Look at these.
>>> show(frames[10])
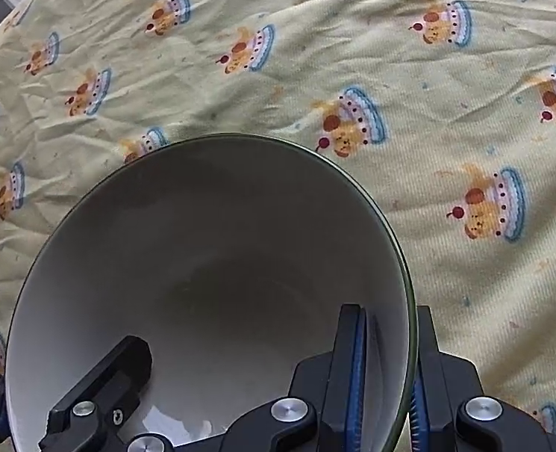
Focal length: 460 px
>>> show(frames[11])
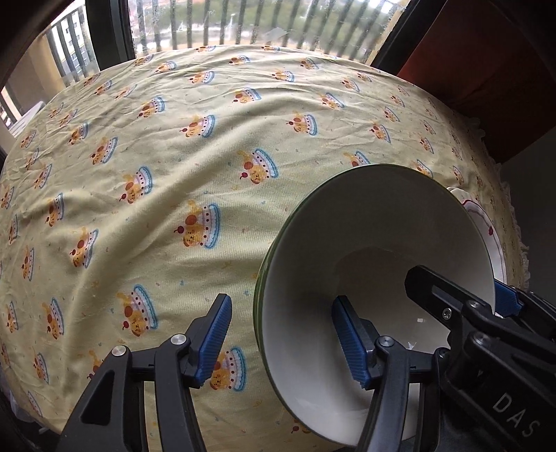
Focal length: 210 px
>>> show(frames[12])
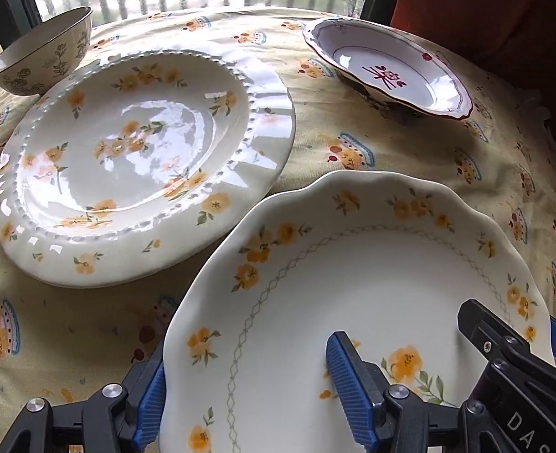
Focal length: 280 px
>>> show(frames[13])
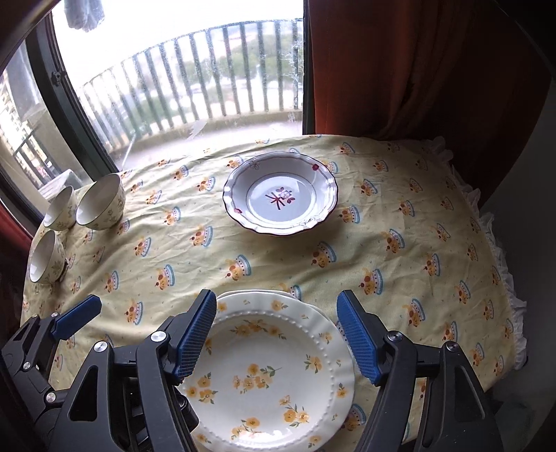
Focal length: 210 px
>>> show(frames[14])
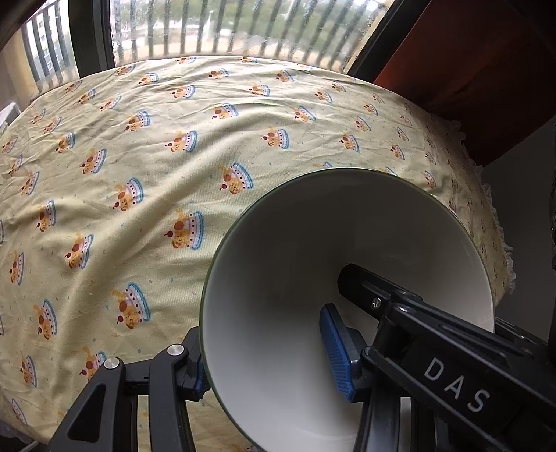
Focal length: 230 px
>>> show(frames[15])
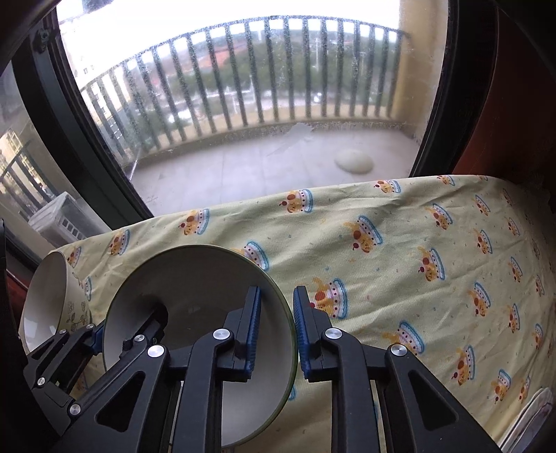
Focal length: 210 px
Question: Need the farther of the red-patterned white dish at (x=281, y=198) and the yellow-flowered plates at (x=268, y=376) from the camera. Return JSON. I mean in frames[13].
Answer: {"result": "red-patterned white dish"}

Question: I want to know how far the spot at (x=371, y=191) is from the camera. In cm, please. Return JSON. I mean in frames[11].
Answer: {"result_cm": 9.9}

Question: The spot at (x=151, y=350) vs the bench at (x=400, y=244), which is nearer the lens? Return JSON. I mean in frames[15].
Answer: {"result": "spot at (x=151, y=350)"}

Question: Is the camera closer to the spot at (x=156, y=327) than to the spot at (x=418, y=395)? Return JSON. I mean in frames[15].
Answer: {"result": false}

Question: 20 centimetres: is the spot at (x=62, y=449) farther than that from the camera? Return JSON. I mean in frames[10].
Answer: {"result": false}

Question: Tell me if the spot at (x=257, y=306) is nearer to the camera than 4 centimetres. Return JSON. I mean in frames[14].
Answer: {"result": false}

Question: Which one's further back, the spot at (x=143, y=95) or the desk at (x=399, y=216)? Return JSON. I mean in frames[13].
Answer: {"result": "spot at (x=143, y=95)"}

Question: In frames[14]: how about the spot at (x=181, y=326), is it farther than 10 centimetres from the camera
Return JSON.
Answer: {"result": true}

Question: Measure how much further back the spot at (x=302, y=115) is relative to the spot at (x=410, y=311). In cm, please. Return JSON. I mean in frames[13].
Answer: {"result_cm": 33.7}

